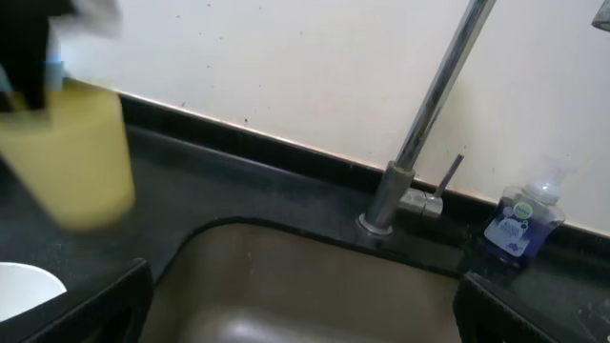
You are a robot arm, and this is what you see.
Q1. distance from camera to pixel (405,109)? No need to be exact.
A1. 49 cm

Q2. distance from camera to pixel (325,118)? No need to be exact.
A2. 50 cm

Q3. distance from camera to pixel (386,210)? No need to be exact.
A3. 43 cm

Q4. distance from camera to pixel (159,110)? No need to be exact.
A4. 49 cm

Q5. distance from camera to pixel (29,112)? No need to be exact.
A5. 22 cm

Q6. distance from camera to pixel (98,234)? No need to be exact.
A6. 30 cm

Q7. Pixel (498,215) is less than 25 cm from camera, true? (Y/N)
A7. N

